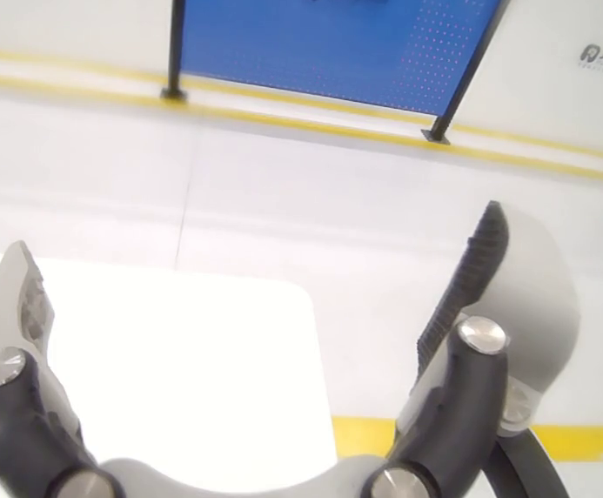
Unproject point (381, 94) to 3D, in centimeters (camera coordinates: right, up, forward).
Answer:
(41.4, 80.5, 219.1)

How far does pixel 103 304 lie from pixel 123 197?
113.0 centimetres

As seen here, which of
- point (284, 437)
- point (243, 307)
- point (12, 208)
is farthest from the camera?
point (12, 208)

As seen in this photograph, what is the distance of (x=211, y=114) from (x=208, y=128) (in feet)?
0.372

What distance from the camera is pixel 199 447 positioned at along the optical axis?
13.68 inches

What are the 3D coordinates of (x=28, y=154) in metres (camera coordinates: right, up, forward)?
(-1.046, 0.356, 1.473)

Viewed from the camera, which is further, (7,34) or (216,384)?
(7,34)

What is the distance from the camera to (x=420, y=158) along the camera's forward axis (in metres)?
2.080

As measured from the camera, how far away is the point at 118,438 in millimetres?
336

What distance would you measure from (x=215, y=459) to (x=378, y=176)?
167.9cm

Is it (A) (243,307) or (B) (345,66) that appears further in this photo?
(B) (345,66)

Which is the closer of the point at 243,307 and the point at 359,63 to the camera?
the point at 243,307

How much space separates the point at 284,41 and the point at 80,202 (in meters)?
1.224

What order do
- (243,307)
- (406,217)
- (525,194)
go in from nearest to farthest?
1. (243,307)
2. (406,217)
3. (525,194)

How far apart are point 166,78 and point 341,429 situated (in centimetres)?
178.2

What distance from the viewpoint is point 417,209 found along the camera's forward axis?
70.53 inches

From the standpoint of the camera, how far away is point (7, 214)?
126.6 centimetres

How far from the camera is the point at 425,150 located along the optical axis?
2.130 metres

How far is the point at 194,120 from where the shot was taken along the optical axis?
73.35 inches

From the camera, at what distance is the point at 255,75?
204.7 centimetres

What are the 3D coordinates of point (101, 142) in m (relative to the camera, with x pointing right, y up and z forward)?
(-0.822, 0.432, 1.615)

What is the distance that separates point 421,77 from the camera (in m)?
2.148

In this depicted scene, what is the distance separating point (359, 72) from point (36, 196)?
158.8 cm
